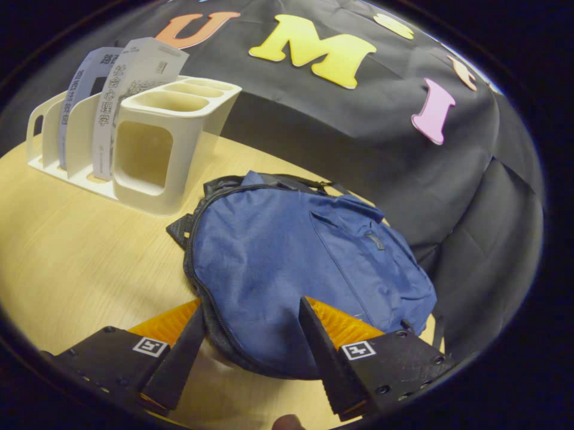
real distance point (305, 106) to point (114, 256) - 25.7 in
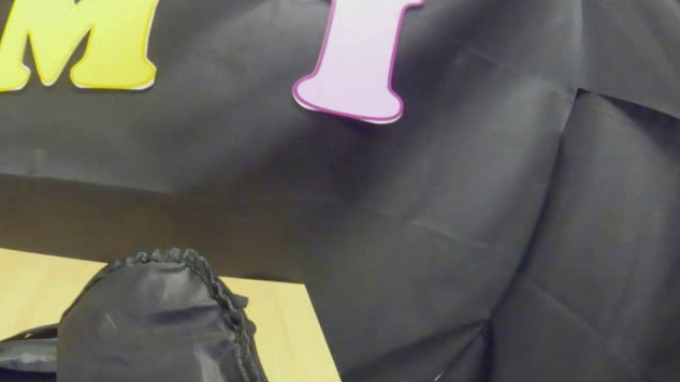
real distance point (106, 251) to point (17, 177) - 9.9 in
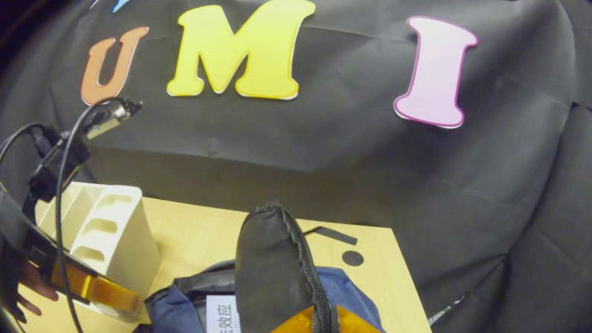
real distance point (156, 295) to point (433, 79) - 30.2 in
